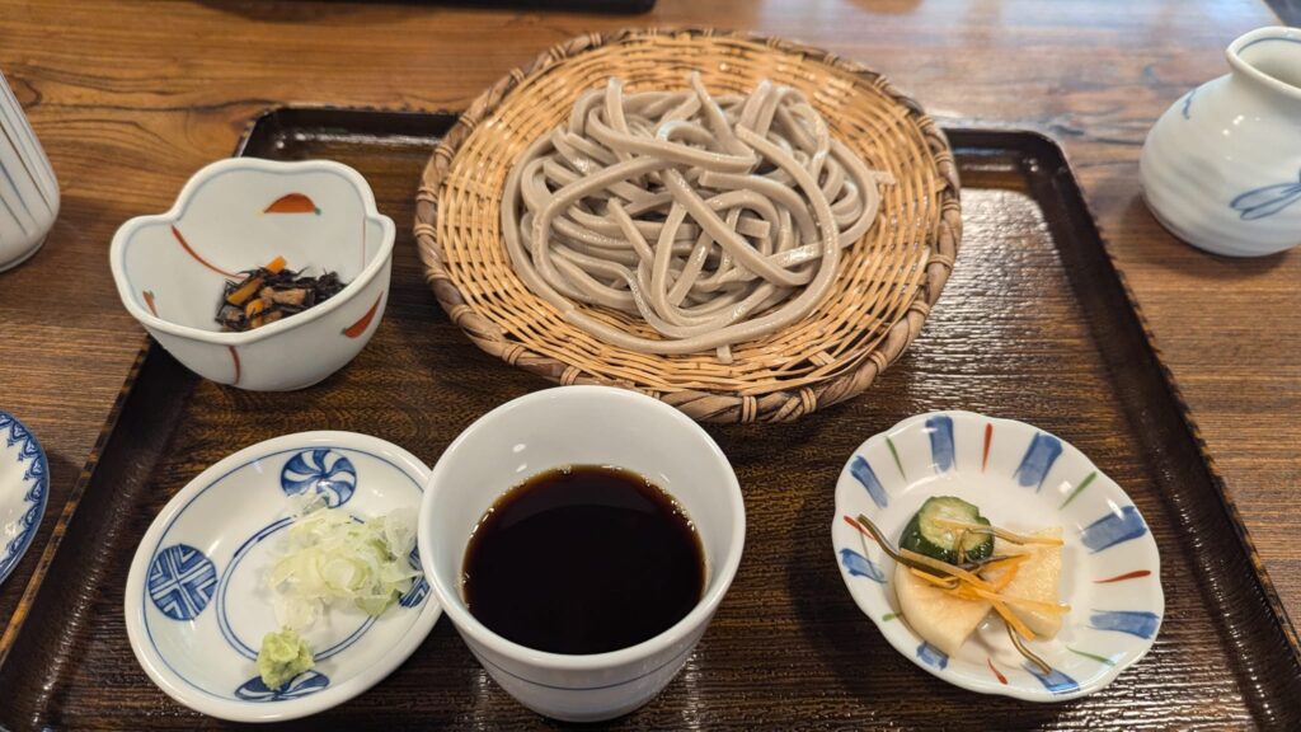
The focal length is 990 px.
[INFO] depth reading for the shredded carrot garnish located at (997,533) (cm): 30.2
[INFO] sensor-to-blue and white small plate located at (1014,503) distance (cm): 31.9
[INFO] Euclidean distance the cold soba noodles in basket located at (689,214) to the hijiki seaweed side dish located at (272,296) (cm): 15.9
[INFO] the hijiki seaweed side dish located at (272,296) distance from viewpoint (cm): 35.1
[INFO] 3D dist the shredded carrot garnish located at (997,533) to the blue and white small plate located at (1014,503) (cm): 2.2
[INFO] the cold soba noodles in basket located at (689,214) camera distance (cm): 39.3
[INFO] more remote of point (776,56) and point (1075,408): point (776,56)
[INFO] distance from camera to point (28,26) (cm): 49.7
